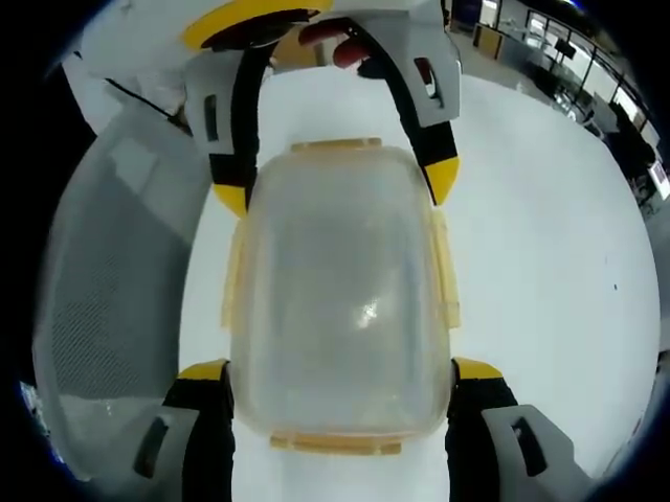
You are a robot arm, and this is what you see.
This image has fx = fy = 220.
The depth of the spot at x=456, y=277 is 170 mm.
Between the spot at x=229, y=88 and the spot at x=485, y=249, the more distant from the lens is the spot at x=485, y=249.
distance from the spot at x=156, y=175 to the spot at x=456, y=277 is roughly 335 mm
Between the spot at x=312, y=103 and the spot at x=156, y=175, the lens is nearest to the spot at x=156, y=175.
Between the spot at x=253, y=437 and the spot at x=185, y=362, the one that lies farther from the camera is the spot at x=185, y=362.
